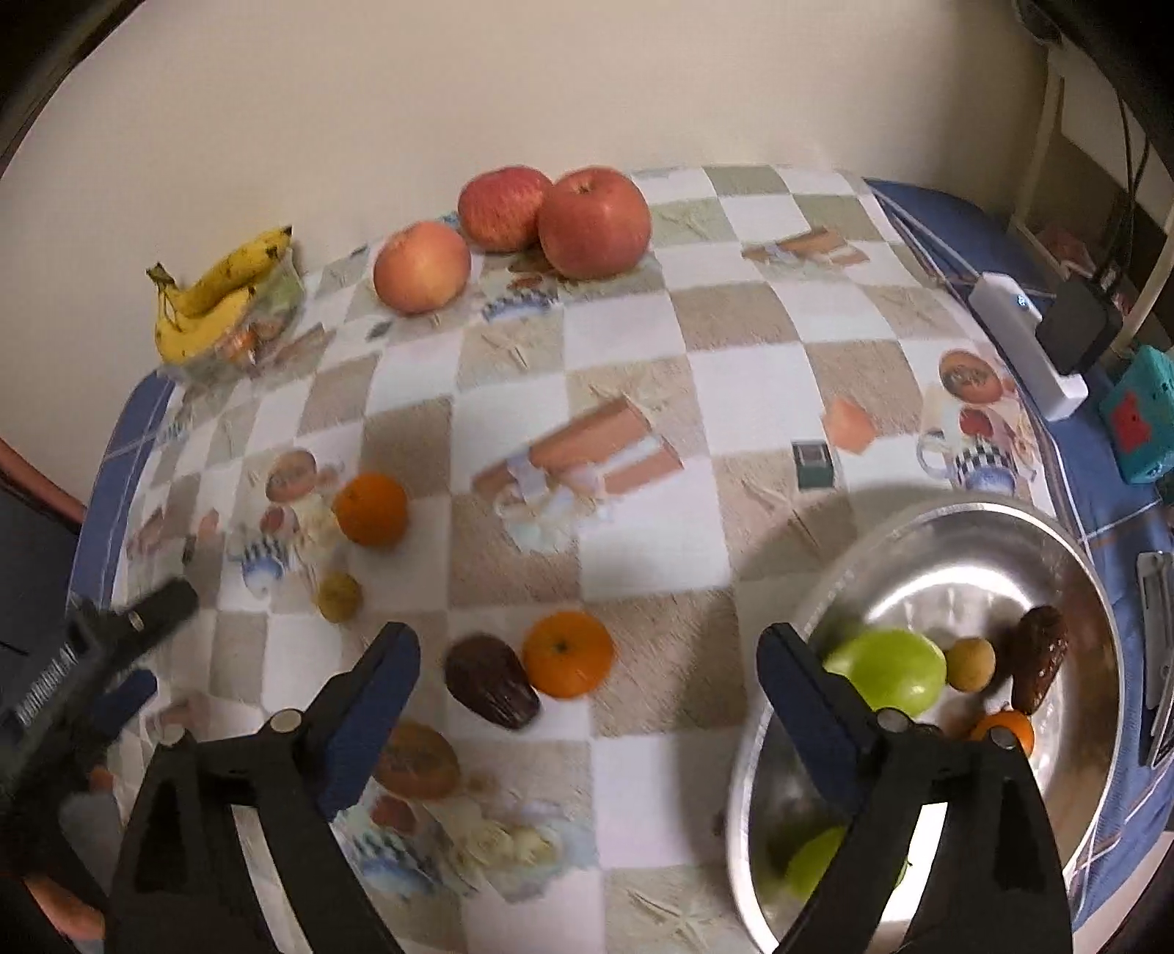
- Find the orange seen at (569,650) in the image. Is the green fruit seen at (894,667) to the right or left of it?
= right
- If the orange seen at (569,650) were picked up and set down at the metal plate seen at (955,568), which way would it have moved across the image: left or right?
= right
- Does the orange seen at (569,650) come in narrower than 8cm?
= Yes
